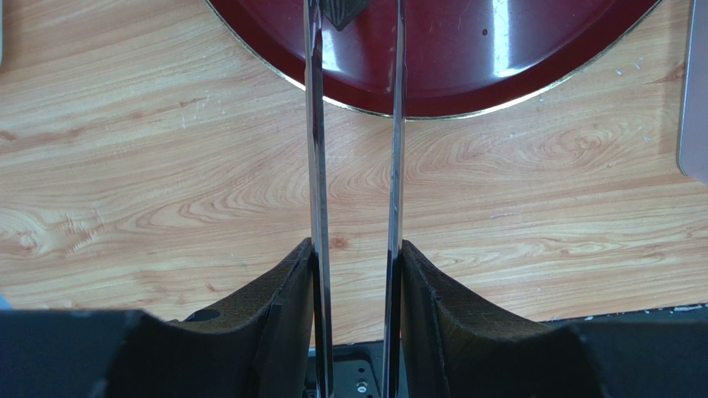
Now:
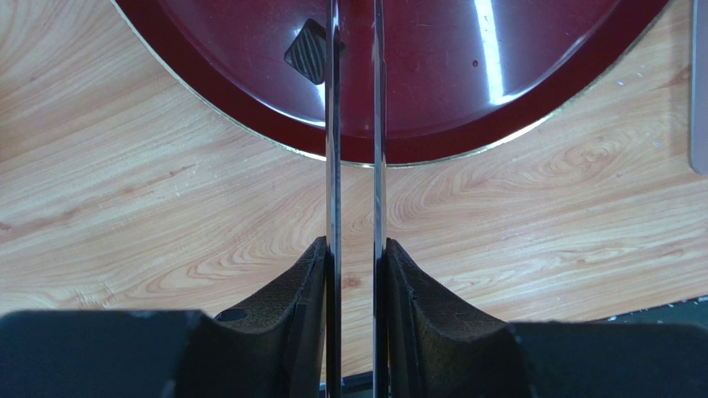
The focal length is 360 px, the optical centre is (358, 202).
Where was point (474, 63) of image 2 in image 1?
[484, 32]
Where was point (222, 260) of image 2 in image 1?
[215, 202]
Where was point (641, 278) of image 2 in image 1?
[621, 279]
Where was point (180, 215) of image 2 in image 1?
[183, 148]
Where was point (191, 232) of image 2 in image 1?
[190, 168]
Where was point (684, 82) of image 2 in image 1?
[678, 80]
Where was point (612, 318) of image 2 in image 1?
[588, 318]
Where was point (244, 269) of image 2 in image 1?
[236, 214]
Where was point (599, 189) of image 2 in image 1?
[589, 178]
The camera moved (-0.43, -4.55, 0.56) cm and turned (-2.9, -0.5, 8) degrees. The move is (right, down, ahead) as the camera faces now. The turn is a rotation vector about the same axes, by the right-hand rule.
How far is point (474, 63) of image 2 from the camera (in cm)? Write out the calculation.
Same point in image 1: (484, 32)
Lens distortion: small
With the camera's turn undone = (484, 32) rotated by (2.9, 0.5, -8) degrees = (464, -8)
Parallax in y = -8 − 63 = -71 px
Pixels from centre = -8 − 202 = -210 px
Depth = (focal length × move down − pixels from centre × move ahead) / parallax = (360 × (-4.55) − (-210) × 0.56) / (-71) = (-1638 − (-117.6)) / (-71) = -1520.4 / (-71) = 21.4 cm
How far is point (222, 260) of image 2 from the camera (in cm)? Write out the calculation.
Same point in image 1: (215, 202)
Lens distortion: small
With the camera's turn undone = (215, 202) rotated by (2.9, 0.5, -8) degrees = (219, 203)
Parallax in y = 203 − 260 = -57 px
Pixels from centre = 203 − 202 = 1 px
Depth = (focal length × move down − pixels from centre × move ahead) / parallax = (360 × (-4.55) − 1 × 0.56) / (-57) = (-1638 − 0.56) / (-57) = -1638.56 / (-57) = 28.7 cm
